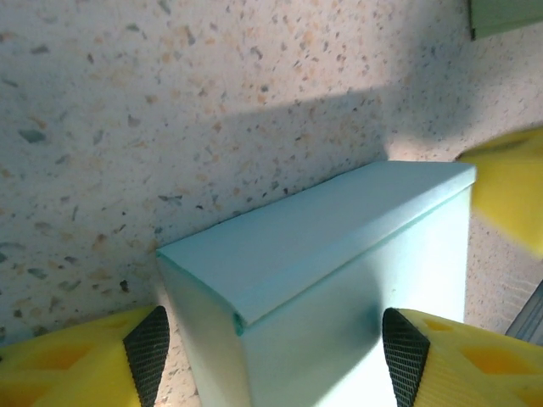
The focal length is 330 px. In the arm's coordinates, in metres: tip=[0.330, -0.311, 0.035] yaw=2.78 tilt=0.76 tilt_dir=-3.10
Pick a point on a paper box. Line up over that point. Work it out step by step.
Paper box: at (339, 255)
Spot straight below the gripper: (275, 324)
Offset right in the picture ≈ 0.003 m
Offset up in the picture ≈ 0.025 m
Picture right, in the arm's axes = (cos(yaw), sin(yaw)) = (cos(2.78), sin(2.78)) = (-0.935, 0.354)
Picture up, in the arm's axes = (-sin(yaw), cos(yaw)) = (-0.354, -0.935)
Move = offset right × picture right + offset up × picture up = 0.003 × (-0.935, 0.354) + 0.025 × (-0.354, -0.935) = (-0.012, -0.022) m
Target = tip + move = (0.330, -0.311) + (-0.012, -0.022) = (0.318, -0.333) m
Length of the move = √((-0.012)² + (-0.022)²) = 0.025 m
Lined up before the move (within 0.02 m)? 0.025 ≥ 0.02, so no
